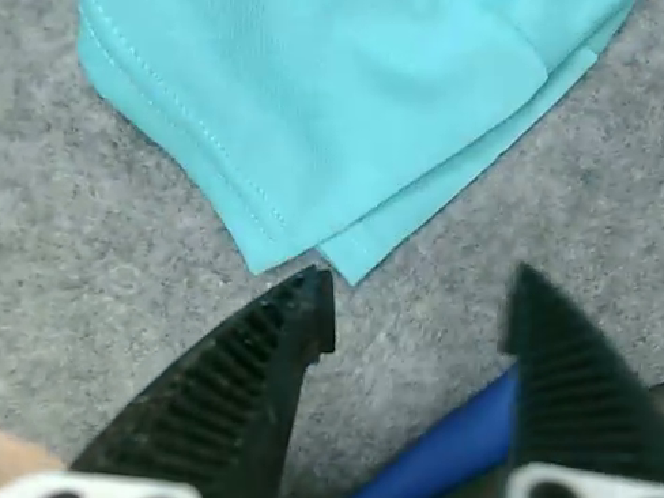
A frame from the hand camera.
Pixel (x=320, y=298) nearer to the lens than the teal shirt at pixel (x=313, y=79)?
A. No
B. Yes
B
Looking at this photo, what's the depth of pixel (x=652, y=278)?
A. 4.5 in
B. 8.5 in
B
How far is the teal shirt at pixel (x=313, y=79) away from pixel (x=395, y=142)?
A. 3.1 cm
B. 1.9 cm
A
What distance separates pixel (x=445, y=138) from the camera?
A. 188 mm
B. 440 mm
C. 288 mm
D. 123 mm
A
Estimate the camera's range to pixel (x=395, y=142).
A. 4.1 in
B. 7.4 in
B
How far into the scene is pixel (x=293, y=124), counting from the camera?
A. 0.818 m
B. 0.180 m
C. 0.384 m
B
